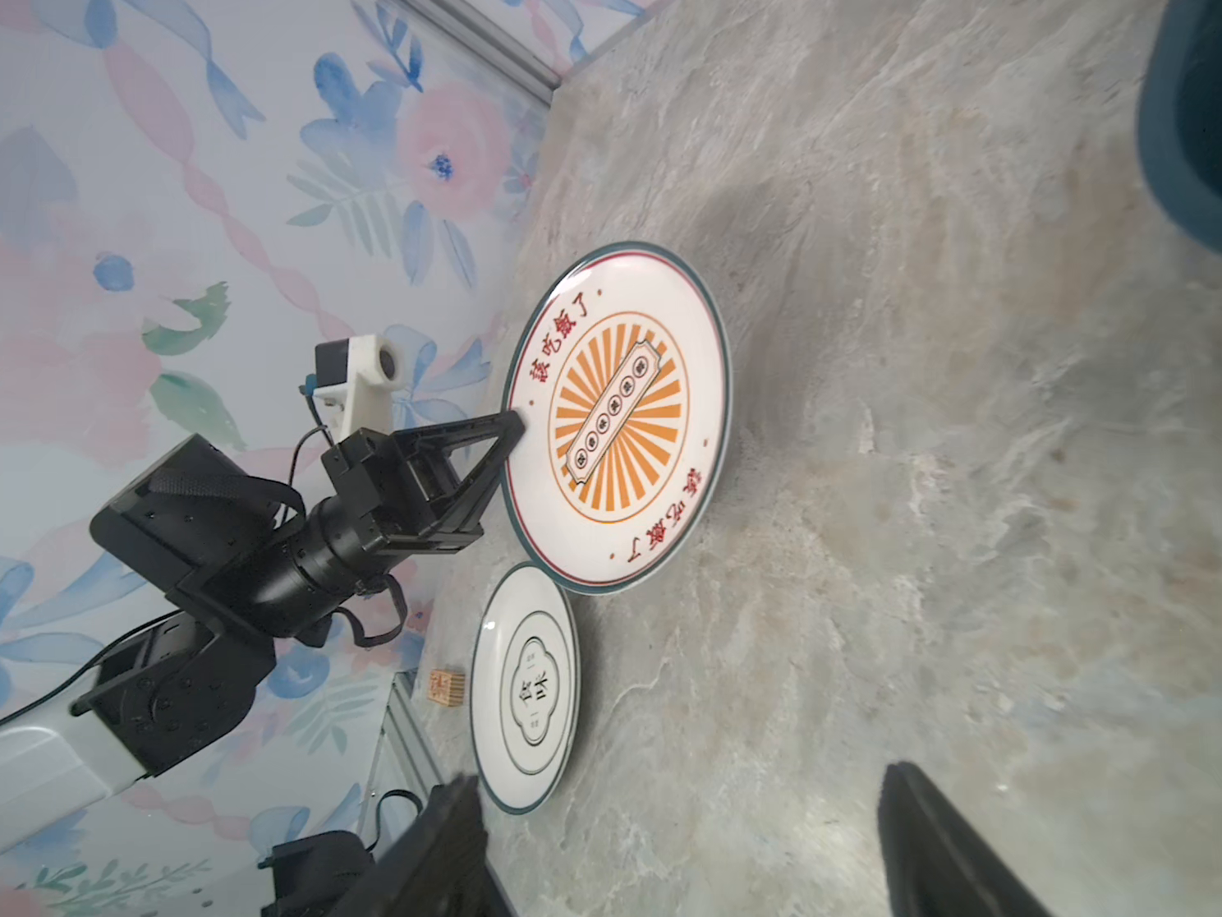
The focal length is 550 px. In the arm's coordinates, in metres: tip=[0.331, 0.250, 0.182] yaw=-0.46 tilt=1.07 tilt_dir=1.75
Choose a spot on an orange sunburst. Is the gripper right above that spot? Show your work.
Orange sunburst: at (620, 419)
Spot straight below the gripper: (1018, 746)
Error right in the picture ~ -0.151 m
Error up in the picture ~ 0.152 m
Picture right, in the arm's axes = (cos(yaw), sin(yaw)) = (cos(-0.46), sin(-0.46)) = (0.896, -0.444)
Picture up, in the arm's axes = (-sin(yaw), cos(yaw)) = (0.444, 0.896)
Move = error right * picture right + error up * picture up = -0.151 * (0.896, -0.444) + 0.152 * (0.444, 0.896) = (-0.068, 0.203) m
New position = tip + move = (0.331, 0.250) + (-0.068, 0.203) = (0.263, 0.453) m
Distance to move = sqrt((-0.068)**2 + 0.203**2) = 0.214 m
Lined up (within 0.02 m)? 0.214 >= 0.02, so no
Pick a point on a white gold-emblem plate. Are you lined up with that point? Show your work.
White gold-emblem plate: at (526, 686)
Spot straight below the gripper: (1018, 746)
Error right in the picture ~ -0.366 m
Error up in the picture ~ 0.021 m
Picture right, in the arm's axes = (cos(yaw), sin(yaw)) = (cos(-0.46), sin(-0.46)) = (0.896, -0.444)
Picture up, in the arm's axes = (-sin(yaw), cos(yaw)) = (0.444, 0.896)
Move = error right * picture right + error up * picture up = -0.366 * (0.896, -0.444) + 0.021 * (0.444, 0.896) = (-0.319, 0.181) m
New position = tip + move = (0.331, 0.250) + (-0.319, 0.181) = (0.012, 0.431) m
Distance to move = sqrt((-0.319)**2 + 0.181**2) = 0.367 m
Lined up (within 0.02 m)? 0.367 >= 0.02, so no
